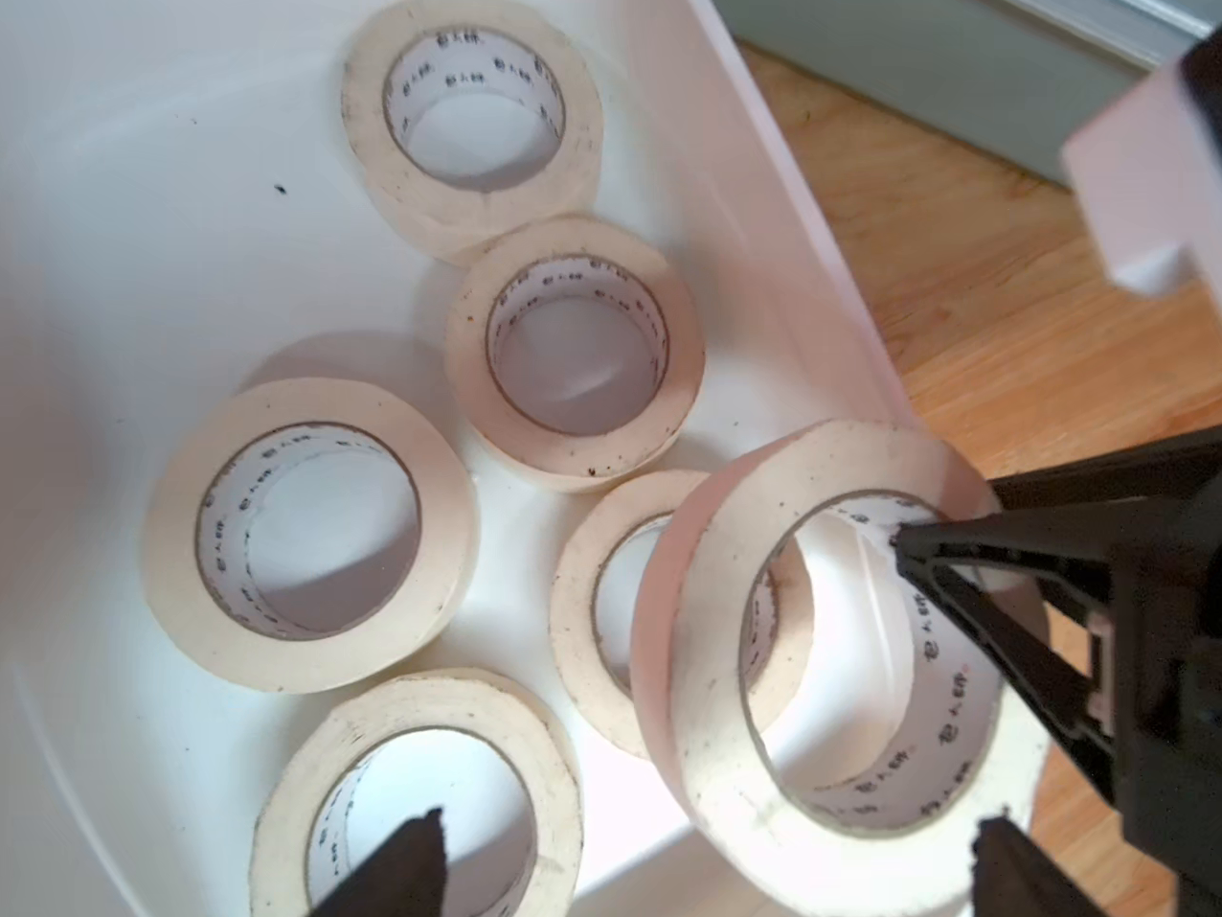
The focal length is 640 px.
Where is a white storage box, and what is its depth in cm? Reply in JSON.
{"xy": [52, 107], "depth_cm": 27.7}
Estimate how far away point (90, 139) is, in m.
0.289
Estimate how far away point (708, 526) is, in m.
0.160
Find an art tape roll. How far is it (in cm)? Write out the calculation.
Location: (301, 419)
Opposite edges: (310, 378), (310, 691)
Span in pixels = 691 − 378 = 313 px
Physical span ≈ 11.4 cm
Depth = focal length × physical span ÷ span in pixels = 640 × 11.4 ÷ 313 = 23.3 cm
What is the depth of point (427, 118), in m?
0.328
